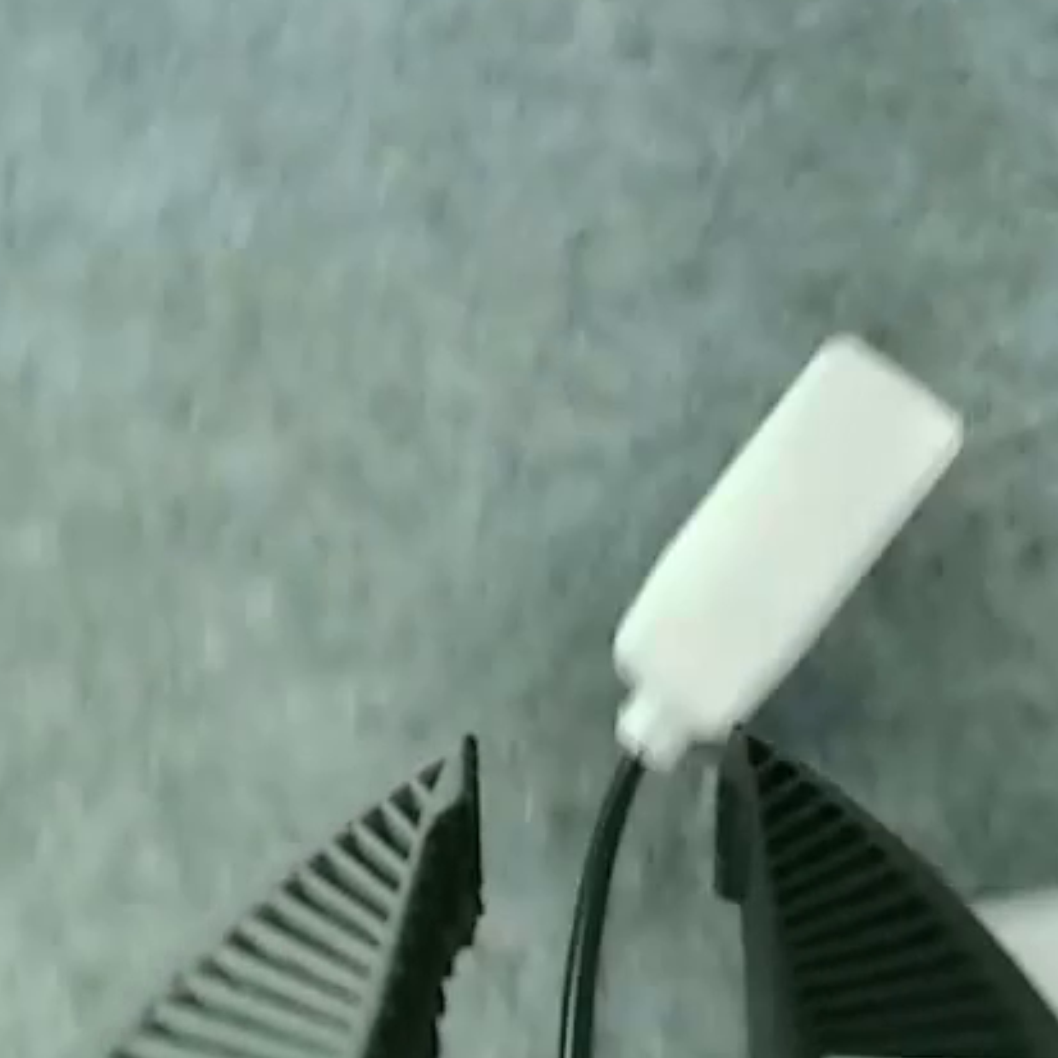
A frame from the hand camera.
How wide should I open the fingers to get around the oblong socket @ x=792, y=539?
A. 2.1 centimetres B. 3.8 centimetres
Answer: A.
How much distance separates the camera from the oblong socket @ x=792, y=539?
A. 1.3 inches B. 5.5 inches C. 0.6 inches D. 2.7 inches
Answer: B.
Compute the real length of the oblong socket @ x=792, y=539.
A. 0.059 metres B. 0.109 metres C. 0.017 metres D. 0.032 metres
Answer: A.
